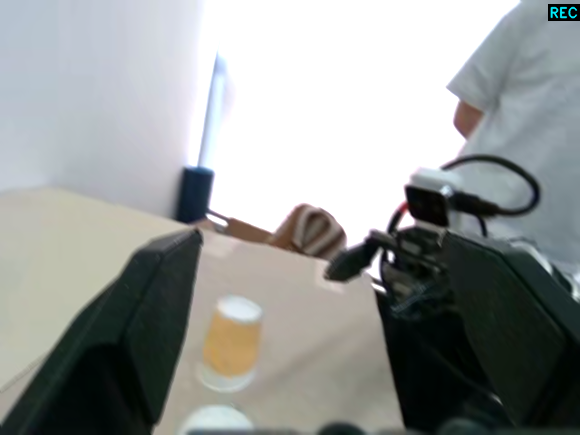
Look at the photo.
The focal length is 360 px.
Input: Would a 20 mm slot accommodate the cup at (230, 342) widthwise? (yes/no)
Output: no
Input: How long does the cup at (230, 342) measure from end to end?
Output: Best guess, 100 mm.
